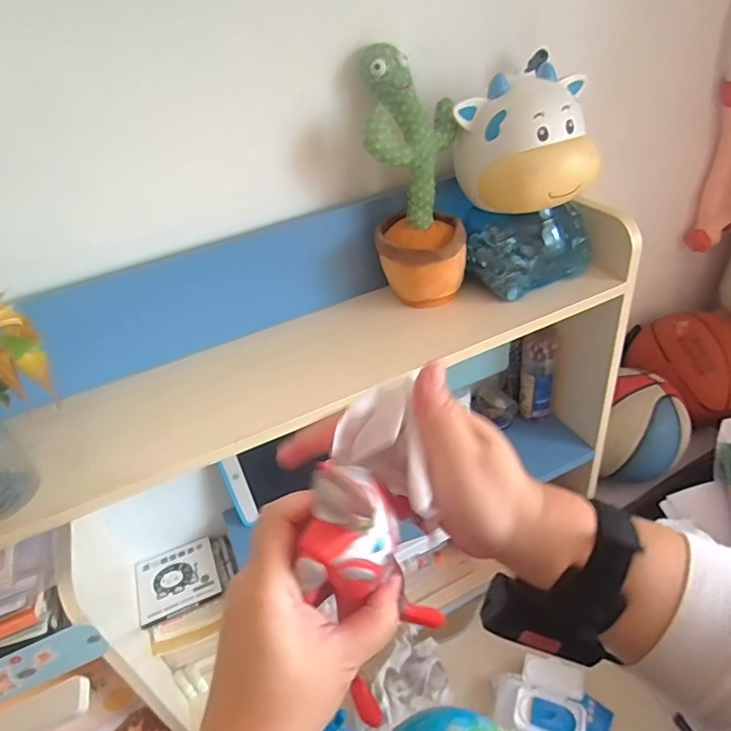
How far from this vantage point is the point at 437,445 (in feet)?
0.926

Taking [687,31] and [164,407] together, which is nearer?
[164,407]

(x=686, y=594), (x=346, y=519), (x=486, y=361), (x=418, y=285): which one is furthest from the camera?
(x=486, y=361)

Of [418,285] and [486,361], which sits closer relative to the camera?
[418,285]

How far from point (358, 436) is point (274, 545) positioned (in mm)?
72

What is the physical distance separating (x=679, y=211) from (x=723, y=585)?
1.046 m

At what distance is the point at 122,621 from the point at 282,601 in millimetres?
632

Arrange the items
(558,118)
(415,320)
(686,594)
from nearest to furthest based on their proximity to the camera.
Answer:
(686,594)
(558,118)
(415,320)

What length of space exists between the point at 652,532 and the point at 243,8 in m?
0.859

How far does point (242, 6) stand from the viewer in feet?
2.598

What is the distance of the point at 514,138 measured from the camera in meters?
0.618

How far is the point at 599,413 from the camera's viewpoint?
35.28 inches

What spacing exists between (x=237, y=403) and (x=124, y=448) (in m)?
0.166

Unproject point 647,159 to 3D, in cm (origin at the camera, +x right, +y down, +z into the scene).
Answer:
(58.0, -42.4, 110.9)

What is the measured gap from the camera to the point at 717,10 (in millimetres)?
904

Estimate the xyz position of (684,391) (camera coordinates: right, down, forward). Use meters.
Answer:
(0.616, 0.050, 1.041)

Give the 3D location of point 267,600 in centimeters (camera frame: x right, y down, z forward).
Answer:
(-4.7, 11.2, 25.6)

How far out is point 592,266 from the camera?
30.21 inches

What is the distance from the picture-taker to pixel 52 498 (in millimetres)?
609

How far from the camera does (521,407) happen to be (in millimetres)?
1009

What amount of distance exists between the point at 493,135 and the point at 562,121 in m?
0.080

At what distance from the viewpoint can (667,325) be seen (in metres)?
1.093

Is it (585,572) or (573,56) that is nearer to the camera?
(585,572)
